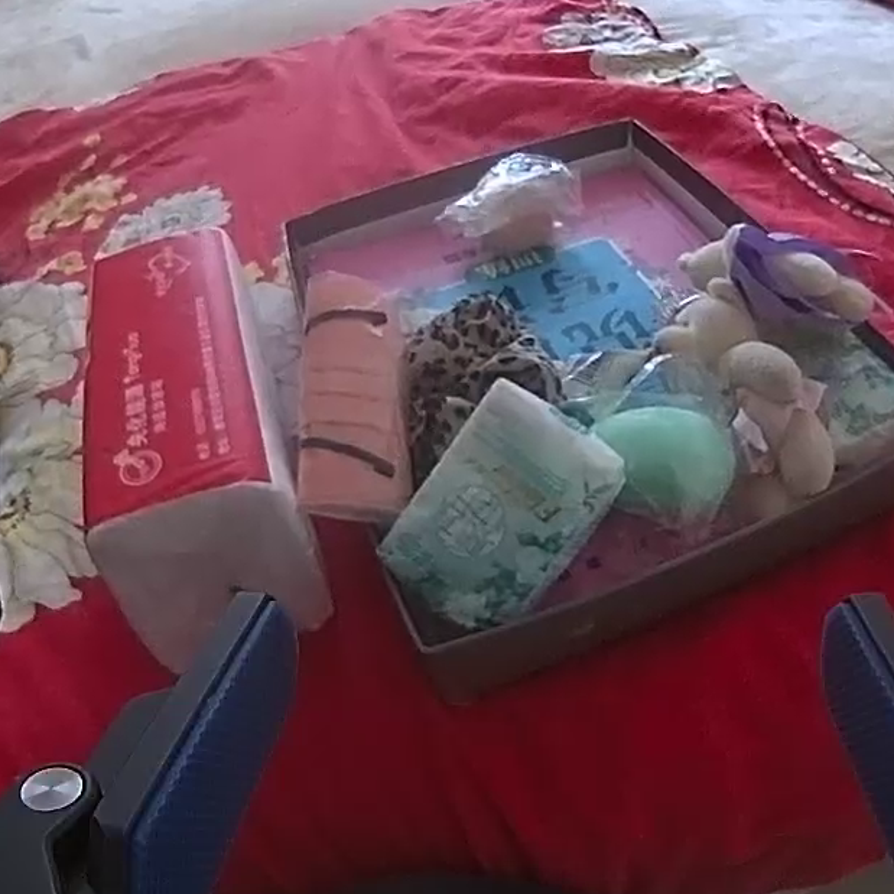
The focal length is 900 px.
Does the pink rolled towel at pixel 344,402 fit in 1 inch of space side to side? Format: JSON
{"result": false}
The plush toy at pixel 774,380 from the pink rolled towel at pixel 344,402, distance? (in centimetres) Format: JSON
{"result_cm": 15.6}
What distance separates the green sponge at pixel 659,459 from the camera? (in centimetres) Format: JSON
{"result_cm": 31.7}
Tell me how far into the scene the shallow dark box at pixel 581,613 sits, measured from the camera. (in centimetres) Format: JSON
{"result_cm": 29.1}
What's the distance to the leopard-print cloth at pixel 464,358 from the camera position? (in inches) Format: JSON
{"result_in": 14.0}
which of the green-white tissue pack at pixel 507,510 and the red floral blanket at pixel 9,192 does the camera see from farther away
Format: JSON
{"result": "red floral blanket"}
